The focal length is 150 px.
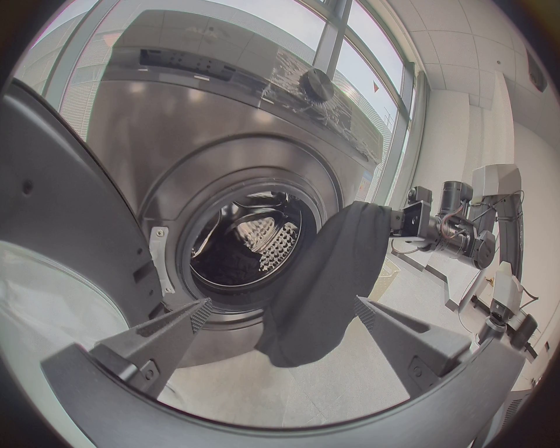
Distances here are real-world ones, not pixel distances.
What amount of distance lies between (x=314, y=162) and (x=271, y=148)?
89mm

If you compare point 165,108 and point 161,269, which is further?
point 161,269

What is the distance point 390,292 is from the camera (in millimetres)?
1045

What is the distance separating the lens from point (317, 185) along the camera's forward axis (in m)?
0.286

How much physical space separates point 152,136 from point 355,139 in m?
0.341

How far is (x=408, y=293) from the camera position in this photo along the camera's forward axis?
106.3 centimetres

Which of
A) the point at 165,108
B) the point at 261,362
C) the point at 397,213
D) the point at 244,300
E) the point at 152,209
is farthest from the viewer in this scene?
the point at 261,362

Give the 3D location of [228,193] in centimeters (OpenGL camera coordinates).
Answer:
(-7.1, 4.3, -20.4)

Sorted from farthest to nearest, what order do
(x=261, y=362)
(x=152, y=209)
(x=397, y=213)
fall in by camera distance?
(x=261, y=362), (x=397, y=213), (x=152, y=209)

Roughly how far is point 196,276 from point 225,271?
4.34 inches

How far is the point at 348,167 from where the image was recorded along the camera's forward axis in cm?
30.3

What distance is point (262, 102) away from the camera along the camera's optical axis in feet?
0.538

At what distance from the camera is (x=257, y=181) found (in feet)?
0.724

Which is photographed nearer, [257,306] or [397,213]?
[397,213]

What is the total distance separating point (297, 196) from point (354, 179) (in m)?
0.167

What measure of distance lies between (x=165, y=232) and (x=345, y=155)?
0.348 m

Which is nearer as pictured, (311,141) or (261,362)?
(311,141)

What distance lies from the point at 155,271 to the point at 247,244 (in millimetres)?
328

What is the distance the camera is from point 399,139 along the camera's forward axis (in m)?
1.474

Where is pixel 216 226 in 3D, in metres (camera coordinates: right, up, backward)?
(-0.213, -0.009, -0.494)

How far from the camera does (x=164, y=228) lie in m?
0.178

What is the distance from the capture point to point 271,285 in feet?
1.336

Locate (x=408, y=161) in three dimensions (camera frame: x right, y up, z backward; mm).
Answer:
(1746, 843, -1573)
